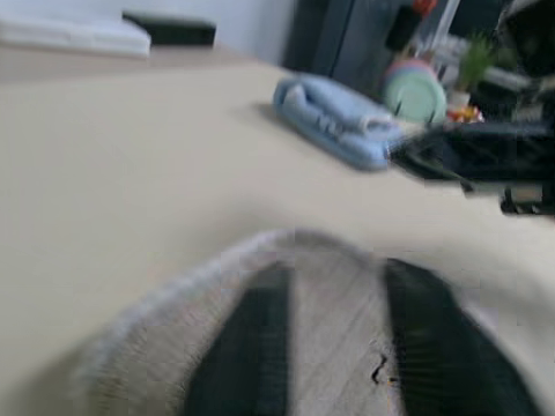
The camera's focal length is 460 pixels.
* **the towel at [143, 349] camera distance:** 14.5 centimetres
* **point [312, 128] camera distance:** 51.9 centimetres
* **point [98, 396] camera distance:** 13.7 centimetres
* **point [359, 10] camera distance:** 115.5 centimetres
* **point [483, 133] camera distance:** 20.8 centimetres
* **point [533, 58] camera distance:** 23.5 centimetres
